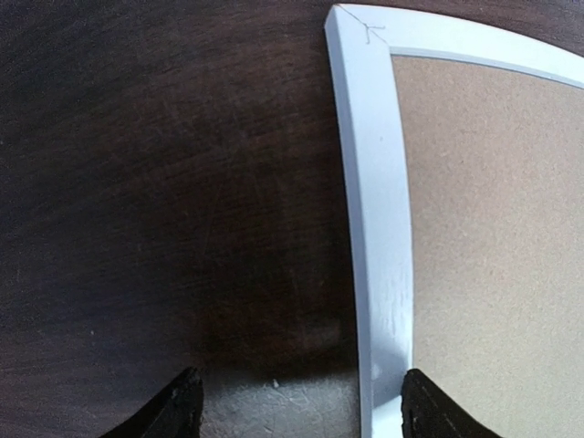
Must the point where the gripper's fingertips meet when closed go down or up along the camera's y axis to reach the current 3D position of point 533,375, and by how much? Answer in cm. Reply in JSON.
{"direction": "down", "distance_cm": 2.3}

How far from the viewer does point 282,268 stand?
0.099 meters

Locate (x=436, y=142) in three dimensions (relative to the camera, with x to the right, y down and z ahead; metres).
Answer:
(0.048, -0.030, 0.097)

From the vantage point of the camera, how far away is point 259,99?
91 mm

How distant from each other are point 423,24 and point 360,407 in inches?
5.81

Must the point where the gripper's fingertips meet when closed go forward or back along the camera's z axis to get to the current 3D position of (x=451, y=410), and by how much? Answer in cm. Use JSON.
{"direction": "back", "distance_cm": 2.9}

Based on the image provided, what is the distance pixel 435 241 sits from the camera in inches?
3.99

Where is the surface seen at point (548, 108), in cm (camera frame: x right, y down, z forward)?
(11.8, -5.7, 10.5)

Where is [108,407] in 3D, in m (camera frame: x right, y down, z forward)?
(-0.080, 0.075, 0.096)

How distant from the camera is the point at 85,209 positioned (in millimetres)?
87

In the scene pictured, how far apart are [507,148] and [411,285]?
71 mm

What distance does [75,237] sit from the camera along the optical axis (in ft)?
0.288

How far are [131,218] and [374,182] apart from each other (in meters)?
0.077

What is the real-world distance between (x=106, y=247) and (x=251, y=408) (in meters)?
0.080

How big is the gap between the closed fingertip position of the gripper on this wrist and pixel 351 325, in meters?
0.028

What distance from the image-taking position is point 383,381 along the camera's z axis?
3.71 inches

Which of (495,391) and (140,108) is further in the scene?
(495,391)

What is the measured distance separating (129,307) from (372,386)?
0.290ft

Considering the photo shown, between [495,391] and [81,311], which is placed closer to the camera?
[81,311]

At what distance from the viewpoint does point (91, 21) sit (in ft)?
0.255

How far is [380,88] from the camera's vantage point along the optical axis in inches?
3.34

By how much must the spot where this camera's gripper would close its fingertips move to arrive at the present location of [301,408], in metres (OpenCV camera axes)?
(0.000, 0.018, 0.014)

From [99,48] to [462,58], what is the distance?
0.134 metres

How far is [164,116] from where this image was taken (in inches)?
3.45
